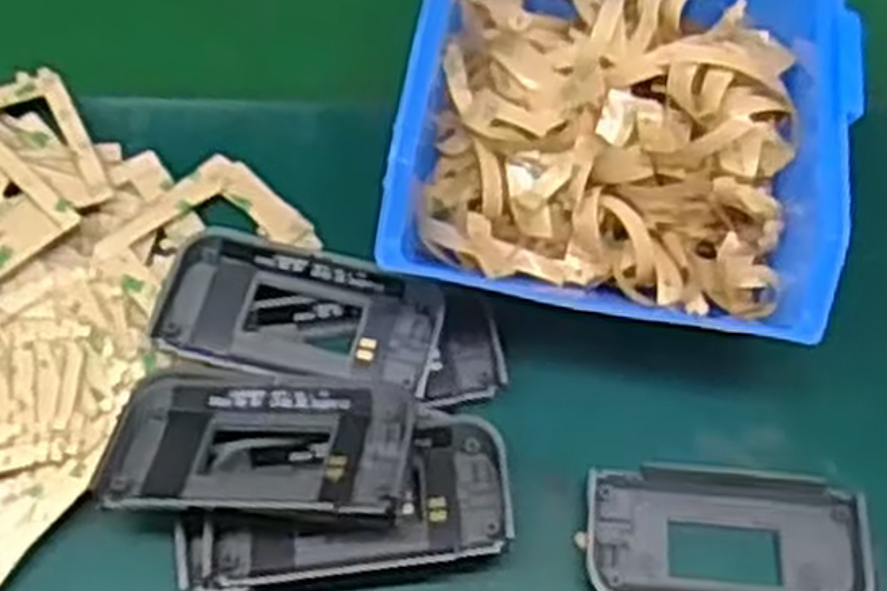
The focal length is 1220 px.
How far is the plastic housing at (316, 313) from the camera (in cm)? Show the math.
Opposite edges: (165, 284), (436, 347)
Real size ≈ 7.7 cm
Apparent size = sqrt((436 - 165)^2 + (347 - 284)^2) = 278 px
Distance from the camera = focal length * real size / apparent size = 1220 * 7.7 / 278 = 33.8 cm
